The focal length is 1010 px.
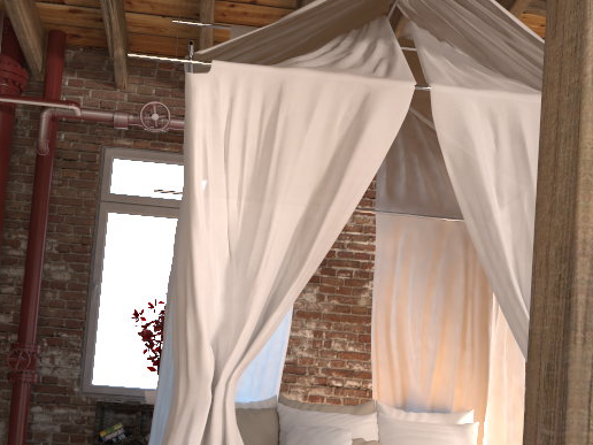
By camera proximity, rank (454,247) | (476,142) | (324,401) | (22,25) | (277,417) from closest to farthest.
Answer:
(476,142), (277,417), (454,247), (22,25), (324,401)

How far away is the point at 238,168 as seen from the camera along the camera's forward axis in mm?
3874

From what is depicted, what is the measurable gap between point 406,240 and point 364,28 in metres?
1.83

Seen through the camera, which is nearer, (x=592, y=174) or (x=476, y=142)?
(x=592, y=174)

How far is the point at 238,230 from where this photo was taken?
384 centimetres

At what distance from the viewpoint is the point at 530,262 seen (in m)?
3.89

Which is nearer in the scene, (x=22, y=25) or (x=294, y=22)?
(x=294, y=22)

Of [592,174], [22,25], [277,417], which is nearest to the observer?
[592,174]

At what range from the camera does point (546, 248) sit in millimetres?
2311

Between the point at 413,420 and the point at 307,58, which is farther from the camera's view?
the point at 413,420

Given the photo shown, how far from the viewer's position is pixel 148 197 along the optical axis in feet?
24.4

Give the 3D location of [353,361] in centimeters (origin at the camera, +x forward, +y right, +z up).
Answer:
(726, 42, -100)

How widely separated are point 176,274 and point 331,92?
0.90 metres

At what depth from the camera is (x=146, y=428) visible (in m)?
7.02

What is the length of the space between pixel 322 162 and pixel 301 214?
0.21m

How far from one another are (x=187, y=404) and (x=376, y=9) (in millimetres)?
1978

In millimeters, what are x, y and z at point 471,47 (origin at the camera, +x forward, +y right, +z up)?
(4553, 768, 761)

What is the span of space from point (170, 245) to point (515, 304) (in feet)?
13.0

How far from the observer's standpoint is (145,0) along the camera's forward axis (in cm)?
674

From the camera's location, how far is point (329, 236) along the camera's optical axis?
3844 millimetres

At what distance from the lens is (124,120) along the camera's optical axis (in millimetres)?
7016

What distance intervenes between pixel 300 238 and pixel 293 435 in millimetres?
1940

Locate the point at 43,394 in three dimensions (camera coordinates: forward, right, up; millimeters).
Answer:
(7004, -1758, -1198)
